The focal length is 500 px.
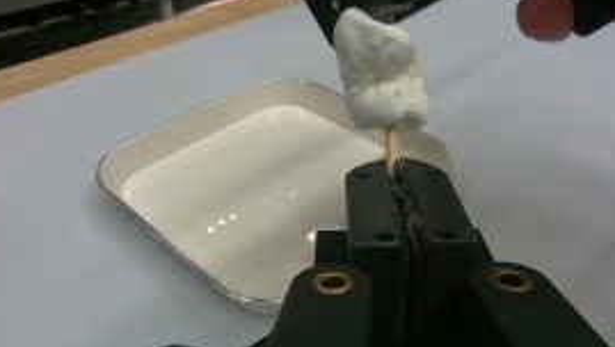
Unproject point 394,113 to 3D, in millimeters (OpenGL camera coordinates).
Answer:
(16, 11, -92)

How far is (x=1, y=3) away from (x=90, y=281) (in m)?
1.677

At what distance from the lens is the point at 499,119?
0.333 meters

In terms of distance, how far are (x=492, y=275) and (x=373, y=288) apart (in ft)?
0.060

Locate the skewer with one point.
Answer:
[392,149]

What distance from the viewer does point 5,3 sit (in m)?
1.588

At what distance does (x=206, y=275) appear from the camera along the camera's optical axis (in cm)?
20.9

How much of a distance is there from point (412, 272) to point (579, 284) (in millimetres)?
183

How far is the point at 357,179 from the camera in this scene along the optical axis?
10.0 cm

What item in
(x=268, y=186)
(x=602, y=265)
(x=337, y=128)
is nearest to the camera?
(x=602, y=265)

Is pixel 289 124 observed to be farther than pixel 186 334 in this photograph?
Yes

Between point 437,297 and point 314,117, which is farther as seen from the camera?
point 314,117

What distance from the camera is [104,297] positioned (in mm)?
226

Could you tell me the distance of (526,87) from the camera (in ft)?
1.202

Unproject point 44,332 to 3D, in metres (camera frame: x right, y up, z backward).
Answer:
(-0.109, -0.067, -0.213)

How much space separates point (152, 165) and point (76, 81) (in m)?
0.137

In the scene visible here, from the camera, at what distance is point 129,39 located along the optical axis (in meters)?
0.488

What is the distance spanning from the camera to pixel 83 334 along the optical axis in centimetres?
21.2
